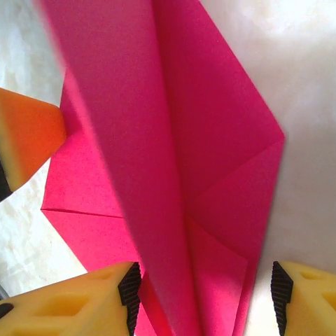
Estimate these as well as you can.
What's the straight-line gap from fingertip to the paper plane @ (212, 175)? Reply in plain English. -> The separation between the fingertips and the paper plane @ (212, 175) measures 36 mm.
